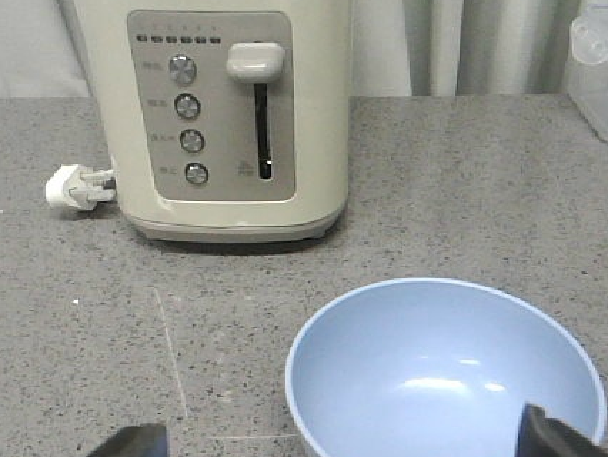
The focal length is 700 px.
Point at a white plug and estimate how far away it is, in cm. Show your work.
Position in the image: (74, 186)
Endpoints: (78, 209), (82, 165)
Span in pixels = √((82 − 78)² + (209 − 165)²) = 44 px
Real span ≈ 3.0 cm
Distance from the camera = focal length × real span / span in pixels = 700 × 3.0 / 44 = 47.7 cm
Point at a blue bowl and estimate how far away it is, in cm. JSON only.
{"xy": [414, 374], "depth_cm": 35.8}
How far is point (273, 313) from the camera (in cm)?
41.4
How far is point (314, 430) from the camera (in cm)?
31.4
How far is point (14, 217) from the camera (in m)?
0.489
